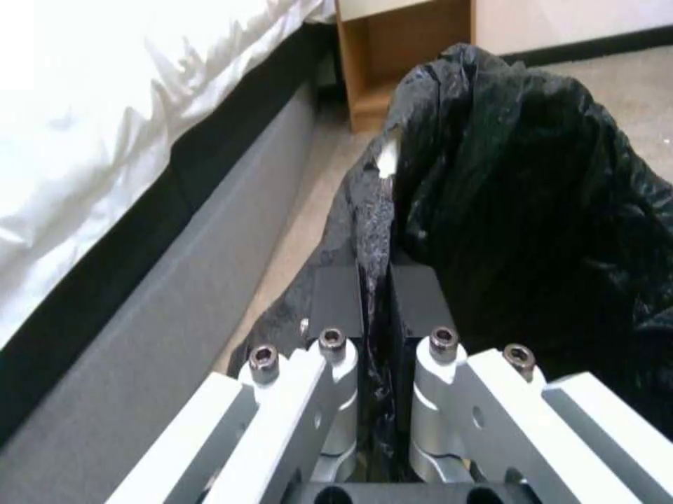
I need to know if the point at (33, 301) is closer than 210 mm to the camera.
A. Yes
B. No
-> B
From where this photo was taken, how far away is the point at (653, 344)?
A. 206 mm
B. 335 mm
-> A
does the point at (51, 51) sit closer to the lens than the point at (635, 391) does
A. Yes
B. No
-> B
Would the point at (620, 444) be farther from the viewpoint than the point at (374, 96)?
A. No
B. Yes
-> A
Compute the norm of the vector from the point at (374, 96) to the point at (620, 444).
A. 1224 mm
B. 2345 mm
C. 639 mm
D. 4494 mm
-> A
Check whether the distance from the camera to the point at (45, 346) is below 630 mm.
A. No
B. Yes
-> B
